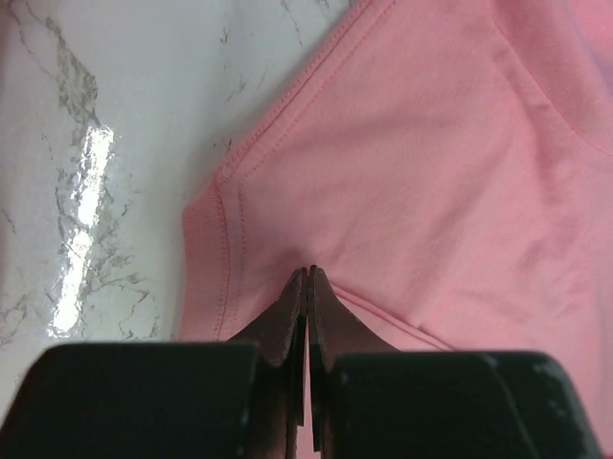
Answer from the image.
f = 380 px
1. Of the two, the surface at x=460, y=133 and the surface at x=243, y=372, which one is farther back?
A. the surface at x=460, y=133
B. the surface at x=243, y=372
A
2. Judging by depth only, is the surface at x=372, y=195 nearer to the viewer than the surface at x=68, y=101?
A. Yes
B. No
B
3. Find the distance between the surface at x=543, y=314 and the camera.
A. 17.0 inches
B. 8.4 inches
C. 4.1 inches
B
4. Okay, the surface at x=340, y=336 versus the surface at x=250, y=121: which one's closer to the camera?
A. the surface at x=250, y=121
B. the surface at x=340, y=336
B
5. I'm wondering how far the surface at x=243, y=372 is from the surface at x=340, y=336.
A. 2.1 inches
B. 3.4 inches
C. 1.3 inches
A
